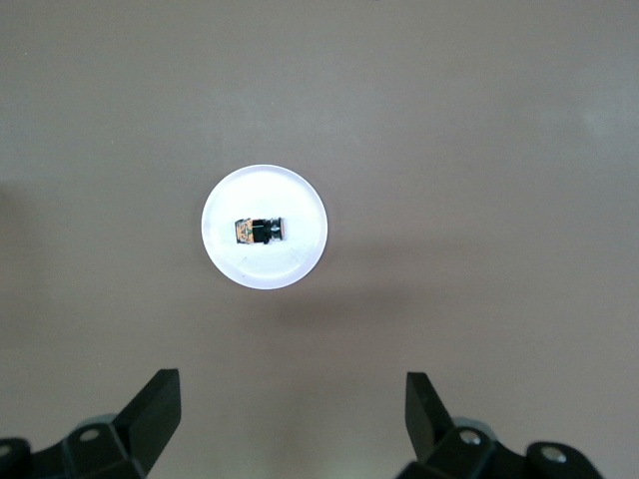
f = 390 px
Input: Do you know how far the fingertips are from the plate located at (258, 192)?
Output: about 44.4 centimetres
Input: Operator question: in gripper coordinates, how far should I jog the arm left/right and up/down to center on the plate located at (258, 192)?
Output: 8.1 centimetres left, 8.4 centimetres up
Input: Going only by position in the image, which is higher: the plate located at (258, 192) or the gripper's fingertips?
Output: the plate located at (258, 192)
